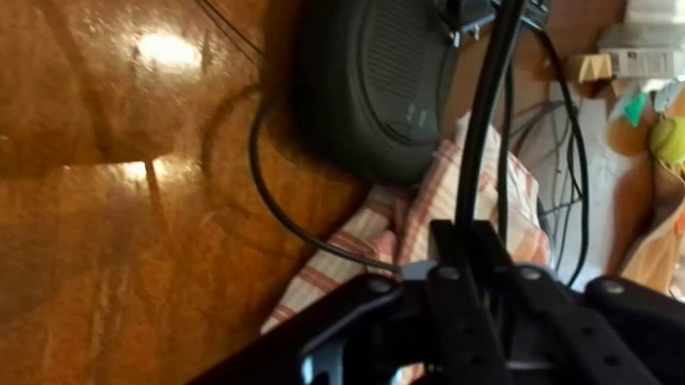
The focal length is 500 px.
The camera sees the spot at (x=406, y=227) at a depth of 30 cm.
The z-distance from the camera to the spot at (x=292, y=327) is 10 cm.
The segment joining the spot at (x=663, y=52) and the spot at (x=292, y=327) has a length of 52 cm.
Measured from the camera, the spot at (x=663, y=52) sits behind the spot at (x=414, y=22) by 20 cm.
